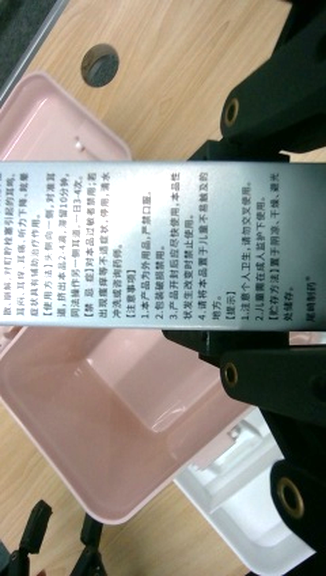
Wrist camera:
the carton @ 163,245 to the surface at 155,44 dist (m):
0.36
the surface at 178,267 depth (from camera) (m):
0.07
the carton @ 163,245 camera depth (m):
0.07
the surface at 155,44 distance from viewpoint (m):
0.32
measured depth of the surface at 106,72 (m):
0.34
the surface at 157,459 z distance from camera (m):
0.28
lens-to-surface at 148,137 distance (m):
0.33
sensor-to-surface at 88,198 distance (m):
0.07
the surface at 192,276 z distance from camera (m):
0.07
